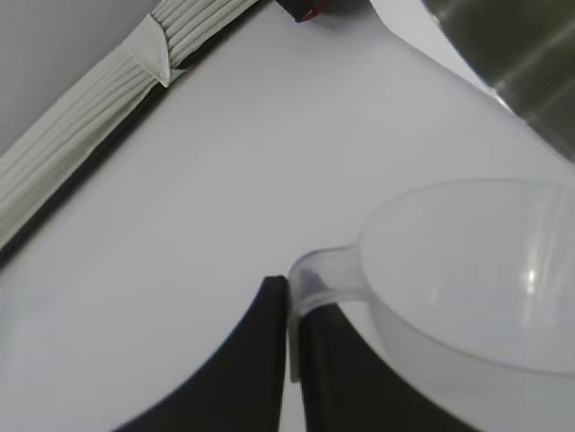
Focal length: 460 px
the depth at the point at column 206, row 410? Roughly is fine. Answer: 6 cm
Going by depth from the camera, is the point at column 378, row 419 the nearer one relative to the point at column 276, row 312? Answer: yes
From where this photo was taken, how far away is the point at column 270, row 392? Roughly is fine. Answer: 7 cm
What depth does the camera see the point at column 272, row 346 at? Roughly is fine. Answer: 9 cm
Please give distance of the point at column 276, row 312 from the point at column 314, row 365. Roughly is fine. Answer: 2 cm
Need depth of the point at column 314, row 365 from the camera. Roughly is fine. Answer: 8 cm
